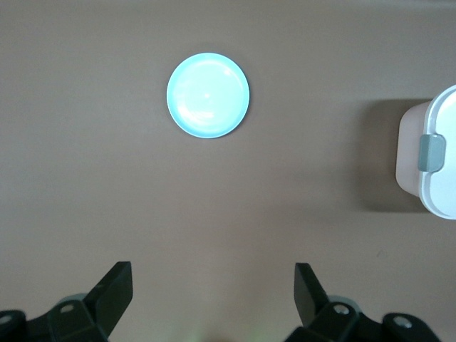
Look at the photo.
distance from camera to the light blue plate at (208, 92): 62.3 cm.
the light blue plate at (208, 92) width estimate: 18.4 cm.
